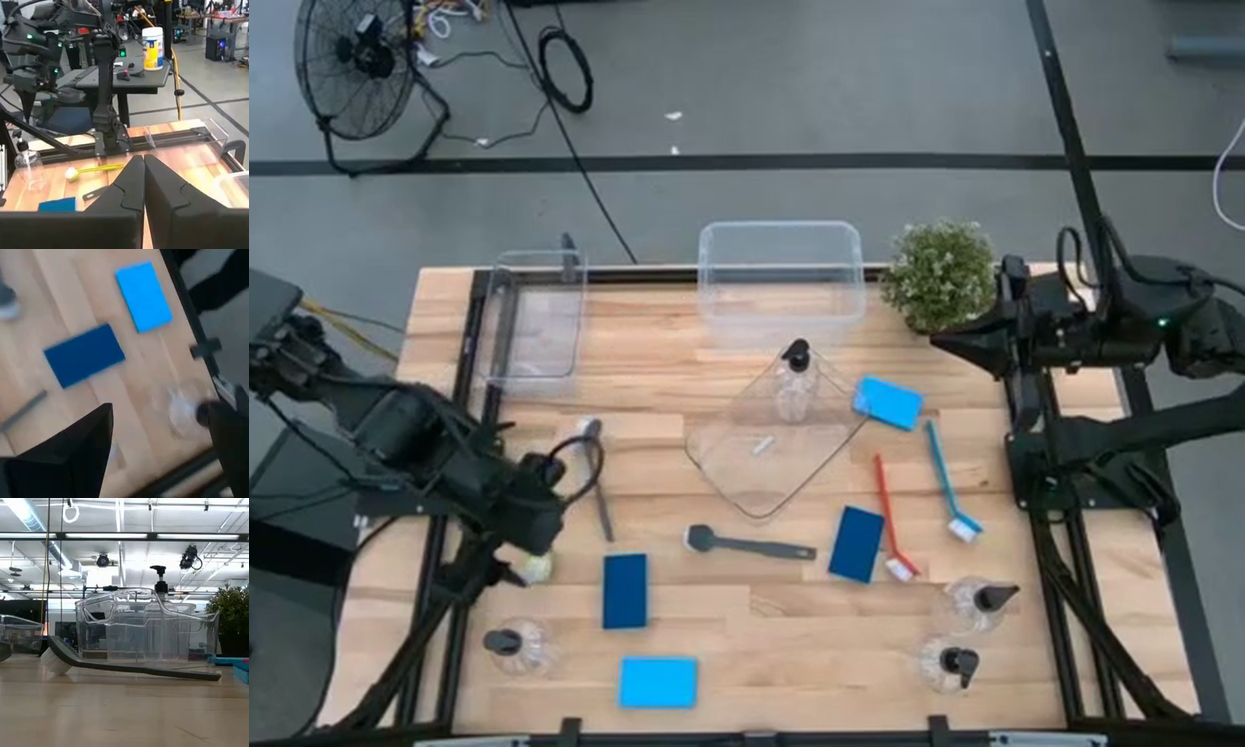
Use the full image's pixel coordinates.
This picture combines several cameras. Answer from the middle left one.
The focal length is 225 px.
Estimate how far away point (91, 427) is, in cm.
7.7
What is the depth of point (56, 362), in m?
0.322
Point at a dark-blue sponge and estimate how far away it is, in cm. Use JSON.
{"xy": [85, 353], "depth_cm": 33.4}
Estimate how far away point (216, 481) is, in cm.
38.1
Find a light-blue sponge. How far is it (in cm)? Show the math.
Pixel: (144, 296)
Edges: (132, 264), (156, 328)
Size in the image = sqrt((156 - 132)^2 + (328 - 264)^2) = 68 px
True size: about 10.9 cm
Distance from the camera = focal length * true size / size in the image = 225 * 10.9 / 68 = 36.1 cm
